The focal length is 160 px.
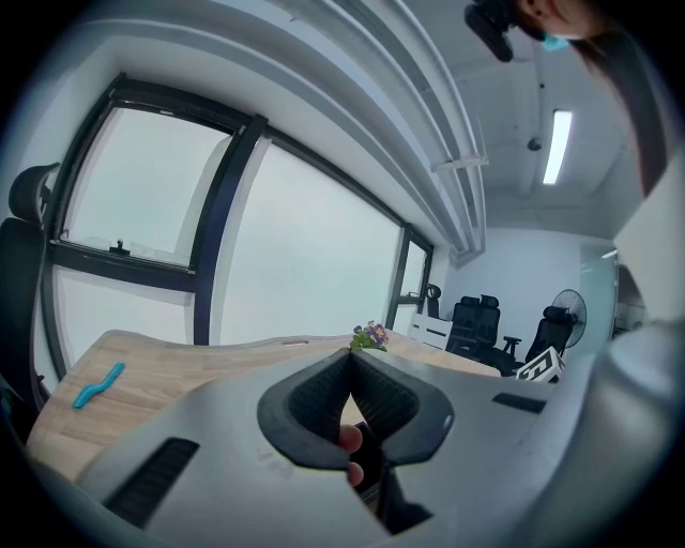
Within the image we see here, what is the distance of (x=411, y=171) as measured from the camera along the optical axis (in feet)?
3.816

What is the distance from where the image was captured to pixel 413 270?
6.799ft

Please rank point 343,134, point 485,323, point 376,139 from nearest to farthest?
point 343,134
point 376,139
point 485,323

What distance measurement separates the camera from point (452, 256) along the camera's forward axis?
2.457m

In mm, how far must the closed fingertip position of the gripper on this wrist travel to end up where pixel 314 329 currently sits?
1116

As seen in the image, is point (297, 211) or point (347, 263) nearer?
point (297, 211)

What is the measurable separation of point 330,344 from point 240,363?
1.257ft

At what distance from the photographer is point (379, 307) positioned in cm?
166.2

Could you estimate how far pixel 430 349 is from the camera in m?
0.792

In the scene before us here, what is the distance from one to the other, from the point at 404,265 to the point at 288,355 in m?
1.553

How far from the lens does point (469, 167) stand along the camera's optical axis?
35.14 inches

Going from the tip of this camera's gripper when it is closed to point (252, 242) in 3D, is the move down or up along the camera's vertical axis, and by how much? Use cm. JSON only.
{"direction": "up", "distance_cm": 21.1}

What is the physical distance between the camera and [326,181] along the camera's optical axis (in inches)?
41.08

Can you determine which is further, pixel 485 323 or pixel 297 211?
pixel 485 323

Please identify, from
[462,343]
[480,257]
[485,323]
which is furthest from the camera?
[480,257]

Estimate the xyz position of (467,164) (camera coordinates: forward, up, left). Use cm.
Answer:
(83.0, 74.0, -83.1)

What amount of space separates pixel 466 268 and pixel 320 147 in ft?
10.614

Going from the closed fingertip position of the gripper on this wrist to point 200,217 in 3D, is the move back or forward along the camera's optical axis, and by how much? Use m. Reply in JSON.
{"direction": "forward", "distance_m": 0.435}

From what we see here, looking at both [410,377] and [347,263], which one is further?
[347,263]

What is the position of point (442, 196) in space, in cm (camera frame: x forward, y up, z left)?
(138.9, 75.6, -96.4)

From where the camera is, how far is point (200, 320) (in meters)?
0.568

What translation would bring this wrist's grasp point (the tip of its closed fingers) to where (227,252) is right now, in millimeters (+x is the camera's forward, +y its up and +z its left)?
(597, 153, 609)

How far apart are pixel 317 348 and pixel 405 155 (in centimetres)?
137.1

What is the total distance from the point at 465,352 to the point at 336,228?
220.9 centimetres

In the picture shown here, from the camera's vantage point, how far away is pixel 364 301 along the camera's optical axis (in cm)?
148.3

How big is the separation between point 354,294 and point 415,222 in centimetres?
105.2

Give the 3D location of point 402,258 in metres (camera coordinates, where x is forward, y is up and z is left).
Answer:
(1.739, 0.148, -0.633)
